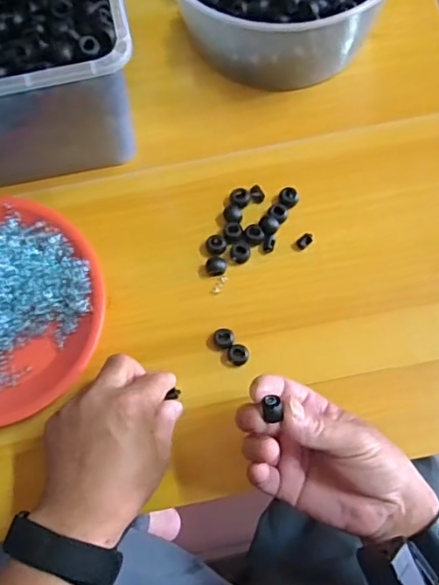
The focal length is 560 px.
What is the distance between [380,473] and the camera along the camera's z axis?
0.356 m

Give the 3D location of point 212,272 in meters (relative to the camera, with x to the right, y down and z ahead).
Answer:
(-0.005, -0.014, 0.493)

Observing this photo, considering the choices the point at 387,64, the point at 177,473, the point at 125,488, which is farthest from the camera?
the point at 387,64

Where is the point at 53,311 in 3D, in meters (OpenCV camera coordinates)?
(-0.139, 0.020, 0.481)

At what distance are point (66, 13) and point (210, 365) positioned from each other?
0.299 m

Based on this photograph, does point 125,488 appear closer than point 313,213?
Yes

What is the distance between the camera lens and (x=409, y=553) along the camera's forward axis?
1.118 feet

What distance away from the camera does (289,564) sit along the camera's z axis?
0.543 meters

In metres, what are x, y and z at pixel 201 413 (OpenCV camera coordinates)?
(-0.014, 0.102, 0.458)

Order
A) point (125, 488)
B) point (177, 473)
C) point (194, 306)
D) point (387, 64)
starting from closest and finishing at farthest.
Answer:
1. point (125, 488)
2. point (177, 473)
3. point (194, 306)
4. point (387, 64)

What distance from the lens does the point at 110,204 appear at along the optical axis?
52.5 cm

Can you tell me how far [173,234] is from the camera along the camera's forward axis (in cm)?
51.5

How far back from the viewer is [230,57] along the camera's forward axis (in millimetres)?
536

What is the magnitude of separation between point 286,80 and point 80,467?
382 mm

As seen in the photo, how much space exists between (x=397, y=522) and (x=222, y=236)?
0.889ft

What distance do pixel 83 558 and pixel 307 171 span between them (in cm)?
36.6

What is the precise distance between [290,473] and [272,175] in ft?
0.876

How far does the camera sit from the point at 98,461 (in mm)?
362

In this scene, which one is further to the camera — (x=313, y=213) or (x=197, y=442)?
(x=313, y=213)

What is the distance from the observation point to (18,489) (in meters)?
0.451

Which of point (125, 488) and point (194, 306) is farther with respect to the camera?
point (194, 306)

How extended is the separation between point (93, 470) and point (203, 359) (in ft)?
0.472

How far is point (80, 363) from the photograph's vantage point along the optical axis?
1.531ft
